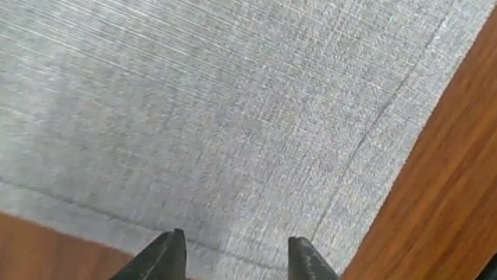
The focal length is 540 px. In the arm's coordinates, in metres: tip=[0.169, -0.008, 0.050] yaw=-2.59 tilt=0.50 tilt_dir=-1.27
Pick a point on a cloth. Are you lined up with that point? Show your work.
Cloth: pixel (119, 31)
Spot straight below the gripper: (223, 186)
Gap right in the picture ≈ -0.031 m
Gap up in the picture ≈ 0.053 m
Picture right, in the arm's axes = (cos(yaw), sin(yaw)) = (cos(-2.59), sin(-2.59)) = (-0.852, -0.524)
Picture up, in the arm's axes = (-sin(yaw), cos(yaw)) = (0.524, -0.852)
Move = gap right × picture right + gap up × picture up = -0.031 × (-0.852, -0.524) + 0.053 × (0.524, -0.852) = (0.054, -0.029) m
Target = tip + move = (0.169, -0.008) + (0.054, -0.029) = (0.223, -0.037) m
Length of the move = √(0.054² + (-0.029)²) = 0.061 m
Lined up (within 0.02 m)? 0.061 ≥ 0.02, so no
